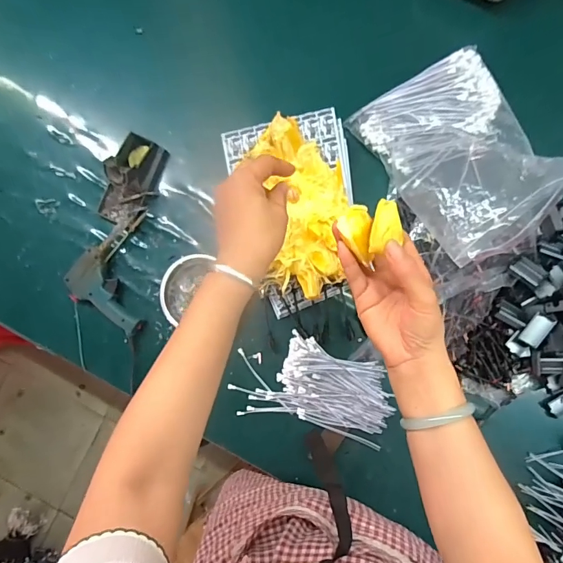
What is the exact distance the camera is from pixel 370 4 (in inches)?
31.63

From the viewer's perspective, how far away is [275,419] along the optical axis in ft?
2.227

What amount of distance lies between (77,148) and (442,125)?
2.003 feet

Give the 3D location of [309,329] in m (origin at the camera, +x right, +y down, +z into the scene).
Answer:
(0.048, 0.085, 0.674)

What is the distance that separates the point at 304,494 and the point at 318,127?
550 mm

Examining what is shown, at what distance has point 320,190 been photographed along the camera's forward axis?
0.635 metres

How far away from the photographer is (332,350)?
2.202ft

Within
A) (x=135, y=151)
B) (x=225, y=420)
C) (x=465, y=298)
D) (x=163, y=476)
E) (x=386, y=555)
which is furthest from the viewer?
(x=135, y=151)

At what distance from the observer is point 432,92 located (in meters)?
0.680

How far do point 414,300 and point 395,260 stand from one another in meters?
0.038

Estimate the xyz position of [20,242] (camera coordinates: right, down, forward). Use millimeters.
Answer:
(-462, -59, 757)

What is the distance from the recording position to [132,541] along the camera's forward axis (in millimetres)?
261

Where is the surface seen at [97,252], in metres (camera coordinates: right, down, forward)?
(-0.308, -0.040, 0.714)

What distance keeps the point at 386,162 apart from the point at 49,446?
1465mm

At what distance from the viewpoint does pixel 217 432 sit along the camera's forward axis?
2.254 feet

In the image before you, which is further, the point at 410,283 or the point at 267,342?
the point at 267,342

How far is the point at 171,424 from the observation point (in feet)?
1.105

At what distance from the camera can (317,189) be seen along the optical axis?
63.0 centimetres

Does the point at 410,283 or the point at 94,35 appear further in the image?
the point at 94,35

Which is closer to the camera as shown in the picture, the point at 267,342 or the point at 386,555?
the point at 386,555

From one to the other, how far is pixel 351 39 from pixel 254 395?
657 millimetres

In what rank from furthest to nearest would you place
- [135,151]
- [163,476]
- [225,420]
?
1. [135,151]
2. [225,420]
3. [163,476]

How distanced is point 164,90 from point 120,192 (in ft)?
0.619
